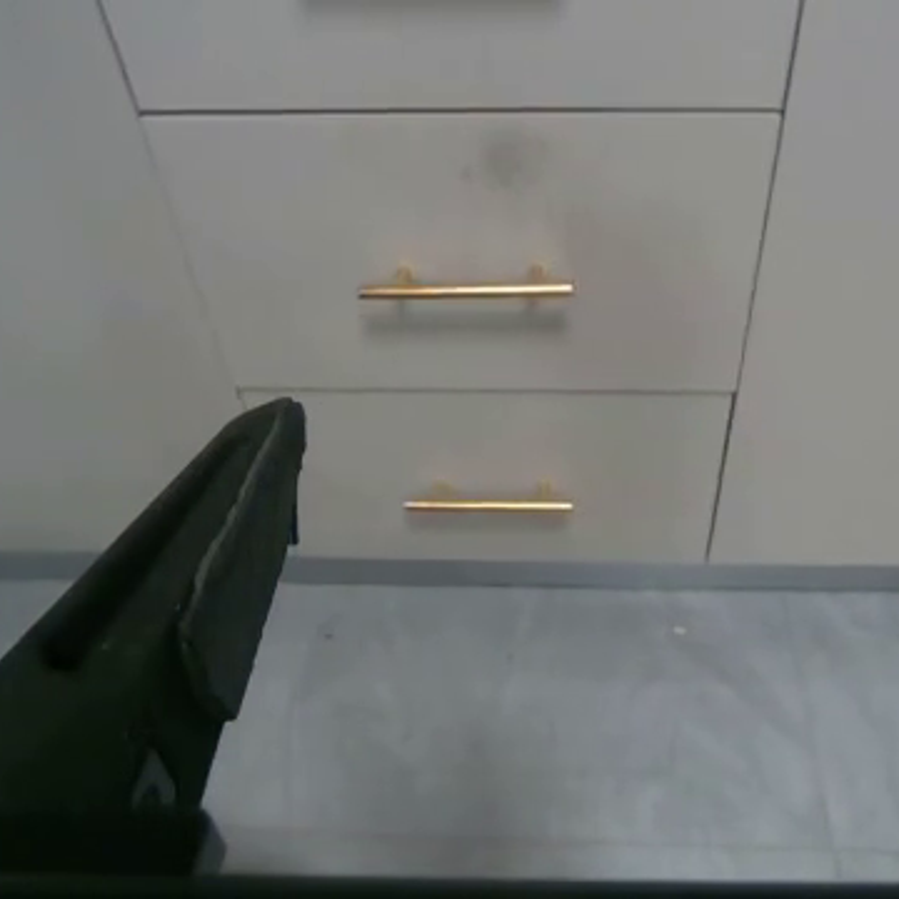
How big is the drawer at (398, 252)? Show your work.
Physical size: about 38.1 cm
Opposite edges: (188, 252), (757, 252)
Size in pixels = 757 - 188 = 569 px
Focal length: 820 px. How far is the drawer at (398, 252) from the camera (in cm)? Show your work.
Distance = focal length * physical size / size in pixels = 820 * 38.1 / 569 = 54.9 cm
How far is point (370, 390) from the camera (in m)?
0.626
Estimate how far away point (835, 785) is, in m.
0.700
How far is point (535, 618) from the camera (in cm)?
81.9
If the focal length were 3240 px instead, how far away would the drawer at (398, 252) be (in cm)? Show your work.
Distance = focal length * physical size / size in pixels = 3240 * 38.1 / 569 = 216.9 cm
